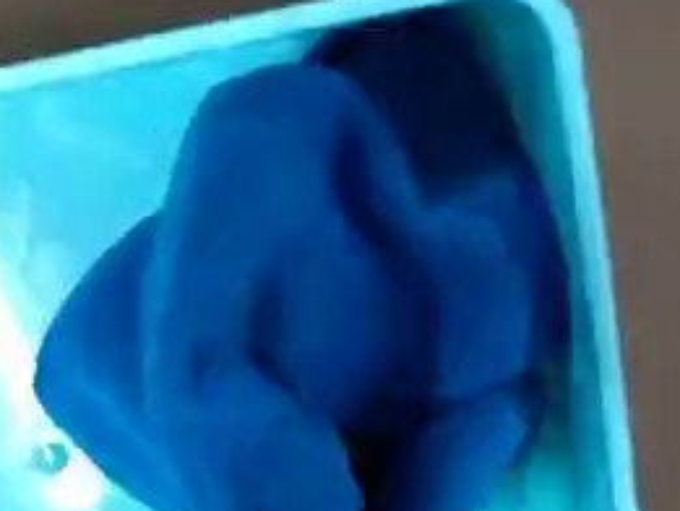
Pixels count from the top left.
Comparing how far point (467, 56) and point (230, 3) are from the camera, the nearer is point (467, 56).
From where the picture was taken, point (668, 400) is about 0.298 m away.
Measured point to point, point (668, 400) and point (280, 204) are 0.182 m apart.
Of the pair point (428, 392) and point (188, 392), the one farther out is point (428, 392).
